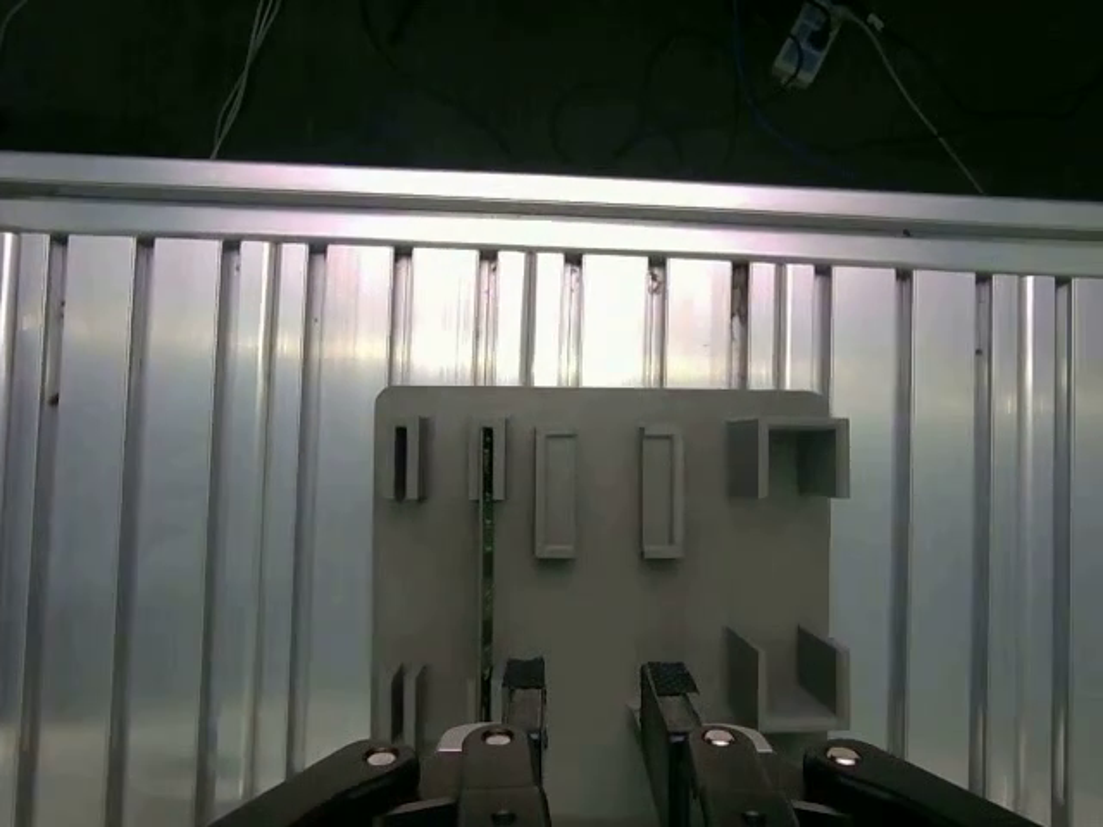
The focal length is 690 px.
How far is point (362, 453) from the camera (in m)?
0.314
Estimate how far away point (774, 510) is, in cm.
31.2
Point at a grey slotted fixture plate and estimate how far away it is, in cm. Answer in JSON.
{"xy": [664, 516], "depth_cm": 30.1}
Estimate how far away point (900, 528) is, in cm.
32.1
